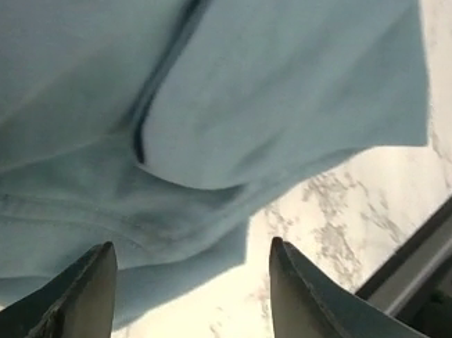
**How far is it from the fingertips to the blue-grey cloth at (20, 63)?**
It's 67mm.

